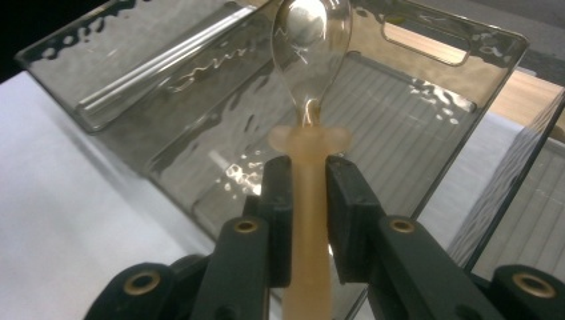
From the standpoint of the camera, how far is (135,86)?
339 millimetres

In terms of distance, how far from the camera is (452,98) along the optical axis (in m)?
0.287

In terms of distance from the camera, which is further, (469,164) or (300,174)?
(469,164)

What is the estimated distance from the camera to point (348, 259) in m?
0.074

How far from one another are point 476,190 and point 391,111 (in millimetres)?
103

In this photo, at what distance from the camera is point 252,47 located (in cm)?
28.4

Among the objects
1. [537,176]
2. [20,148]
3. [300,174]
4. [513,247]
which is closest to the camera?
[300,174]

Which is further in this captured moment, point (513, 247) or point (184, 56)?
point (184, 56)

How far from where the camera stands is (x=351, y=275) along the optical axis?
0.075 metres

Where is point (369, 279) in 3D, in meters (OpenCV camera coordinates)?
(0.023, 0.031, 0.075)

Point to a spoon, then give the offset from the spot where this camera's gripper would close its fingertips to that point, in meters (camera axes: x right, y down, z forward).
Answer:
(311, 40), offset (0.000, -0.046, -0.021)

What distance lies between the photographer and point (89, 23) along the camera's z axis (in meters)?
0.301

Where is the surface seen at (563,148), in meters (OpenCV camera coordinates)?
(0.245, -0.011, 0.250)

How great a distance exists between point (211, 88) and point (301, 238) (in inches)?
8.78

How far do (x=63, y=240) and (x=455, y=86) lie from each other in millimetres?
391

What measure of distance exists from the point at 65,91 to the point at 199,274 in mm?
345

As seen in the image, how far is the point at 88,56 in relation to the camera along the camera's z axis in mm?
315

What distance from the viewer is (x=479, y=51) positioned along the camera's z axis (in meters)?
0.246
